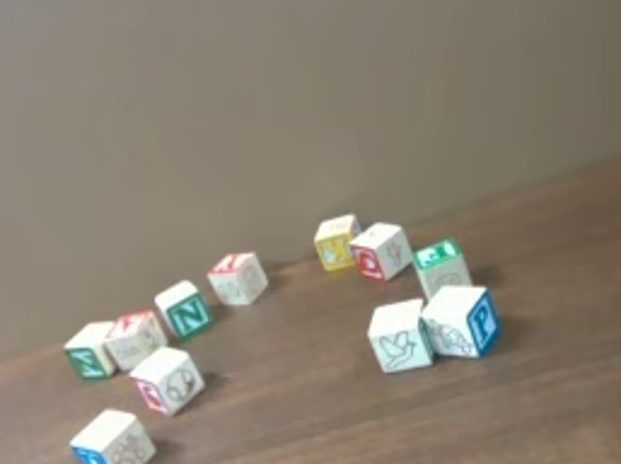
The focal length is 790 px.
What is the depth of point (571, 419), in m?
0.373
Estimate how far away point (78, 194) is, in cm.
61.9
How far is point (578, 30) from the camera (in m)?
0.580
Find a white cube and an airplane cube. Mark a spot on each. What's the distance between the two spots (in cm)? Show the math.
White cube: pixel (114, 450), depth ≈ 44.4 cm
Airplane cube: pixel (457, 312), depth ≈ 43.7 cm
Difference in the image plane ≈ 20.9 cm
Depth difference = 44.4 - 43.7 = 0.7 cm
Total distance = √(difference in the image plane² + depth difference²) = √(20.9² + 0.7²) = 20.9 cm
